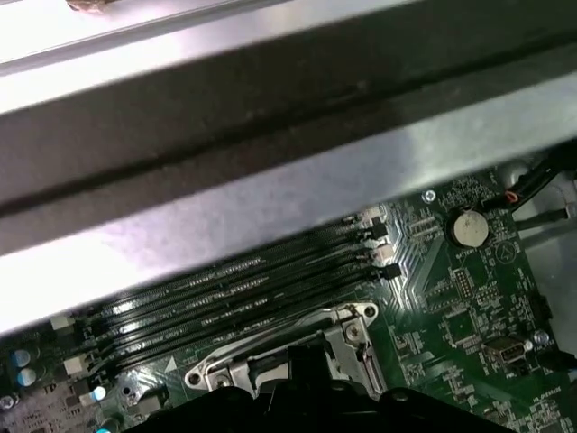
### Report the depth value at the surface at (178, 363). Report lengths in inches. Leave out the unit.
6.8

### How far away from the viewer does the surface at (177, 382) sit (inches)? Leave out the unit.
6.8

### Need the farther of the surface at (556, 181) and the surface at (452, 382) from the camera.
surface at (556, 181)

